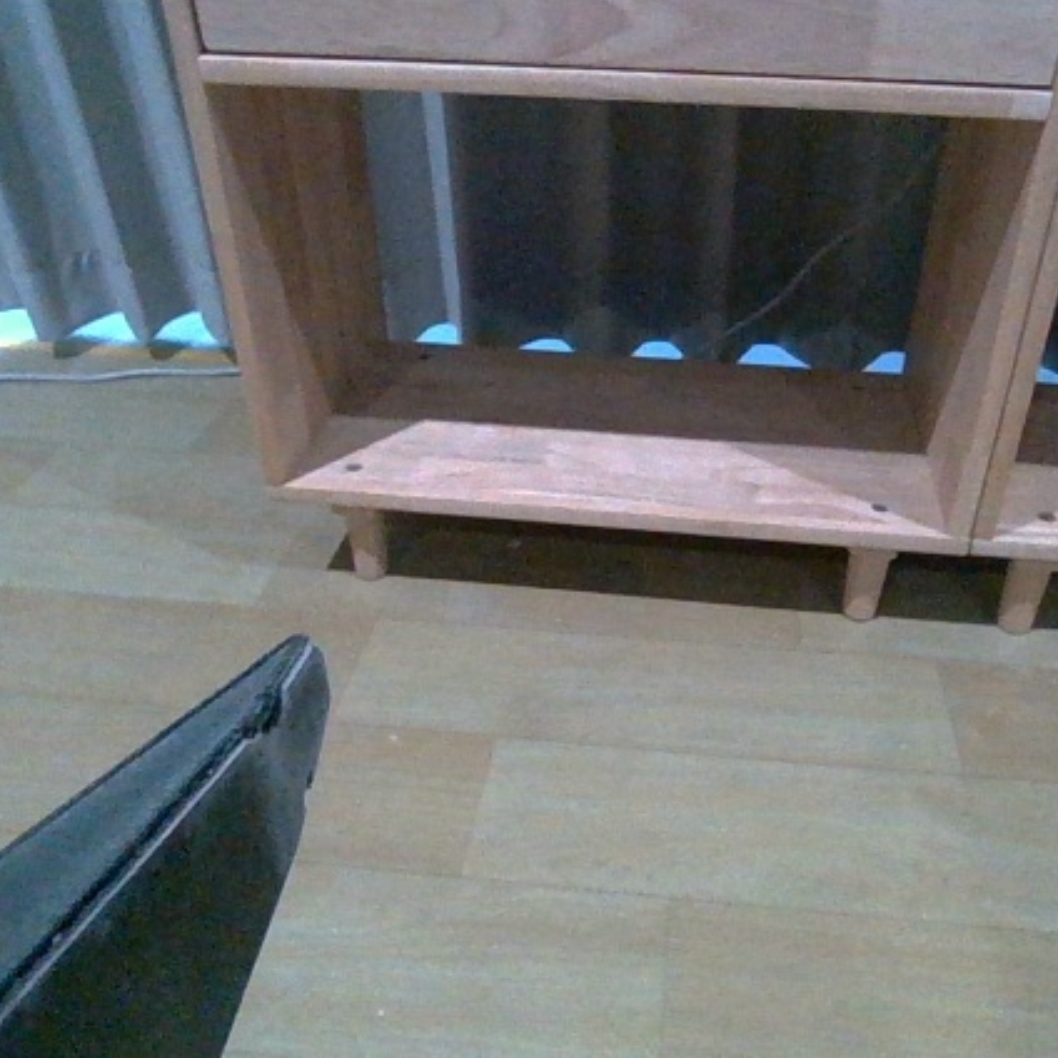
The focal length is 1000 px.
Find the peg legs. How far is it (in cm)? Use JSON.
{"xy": [363, 542], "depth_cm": 90.4}
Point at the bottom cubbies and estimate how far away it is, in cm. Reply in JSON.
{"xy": [632, 447], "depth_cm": 93.5}
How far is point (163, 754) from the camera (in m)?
0.080
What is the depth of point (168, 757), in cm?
8.0
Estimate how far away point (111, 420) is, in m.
1.076
